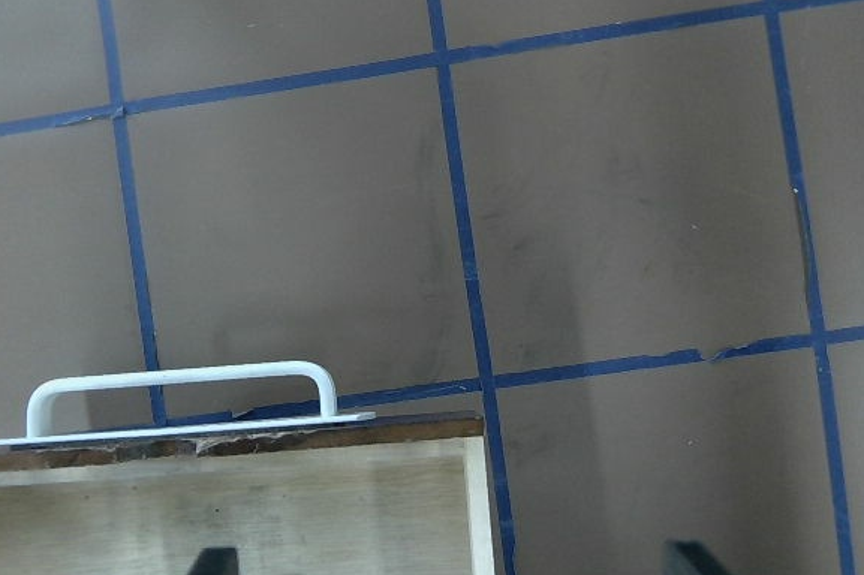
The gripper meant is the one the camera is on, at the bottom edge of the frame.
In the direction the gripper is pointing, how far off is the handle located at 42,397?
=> Something like 21.8 centimetres.
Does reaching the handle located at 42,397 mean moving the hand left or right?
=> Left, judging by the image.
